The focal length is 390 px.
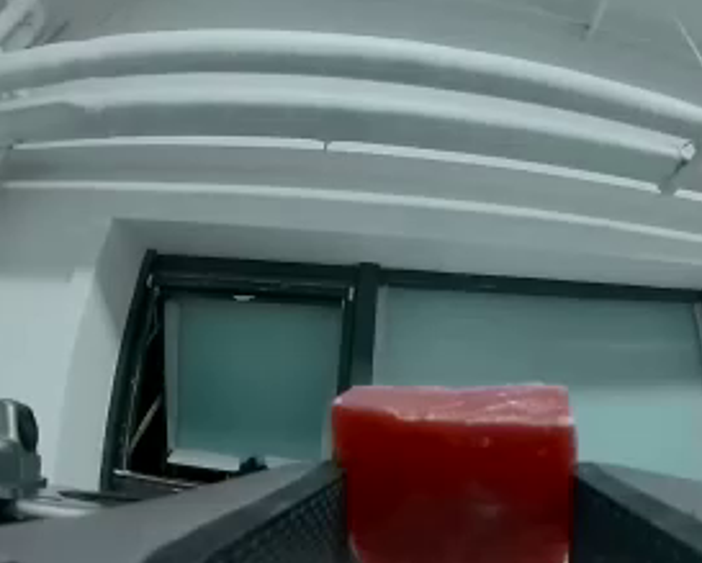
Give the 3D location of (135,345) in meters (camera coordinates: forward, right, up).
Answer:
(1.470, -0.834, -0.240)

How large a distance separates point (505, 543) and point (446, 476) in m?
0.024

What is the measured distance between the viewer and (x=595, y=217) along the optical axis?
1.294 metres

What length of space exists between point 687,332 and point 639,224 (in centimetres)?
67.6

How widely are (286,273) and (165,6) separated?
1528 mm

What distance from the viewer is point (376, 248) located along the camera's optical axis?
137.3cm

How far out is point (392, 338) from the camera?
1.497m

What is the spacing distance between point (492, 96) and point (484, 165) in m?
0.336

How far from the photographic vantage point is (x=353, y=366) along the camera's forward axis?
1362mm

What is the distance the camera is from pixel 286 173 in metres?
1.373

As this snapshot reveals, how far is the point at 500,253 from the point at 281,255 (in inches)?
32.31

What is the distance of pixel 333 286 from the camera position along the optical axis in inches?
59.12

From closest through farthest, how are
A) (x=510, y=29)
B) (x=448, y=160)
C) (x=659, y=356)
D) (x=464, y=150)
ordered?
(x=464, y=150)
(x=448, y=160)
(x=659, y=356)
(x=510, y=29)

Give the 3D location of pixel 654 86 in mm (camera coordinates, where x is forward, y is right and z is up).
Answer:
(1444, 1468, 1017)

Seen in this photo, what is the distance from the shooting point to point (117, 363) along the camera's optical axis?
4.642 ft

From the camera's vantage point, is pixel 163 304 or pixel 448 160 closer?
pixel 448 160

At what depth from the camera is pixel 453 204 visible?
1315mm

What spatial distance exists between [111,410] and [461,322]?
4.461ft

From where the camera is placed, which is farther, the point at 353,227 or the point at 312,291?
the point at 312,291

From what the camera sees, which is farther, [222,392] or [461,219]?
[222,392]

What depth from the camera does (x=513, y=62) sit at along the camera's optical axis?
0.858 metres

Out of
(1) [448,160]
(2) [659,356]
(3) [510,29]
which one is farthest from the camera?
(3) [510,29]

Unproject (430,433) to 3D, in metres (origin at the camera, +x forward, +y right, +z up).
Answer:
(0.087, 0.018, -0.036)
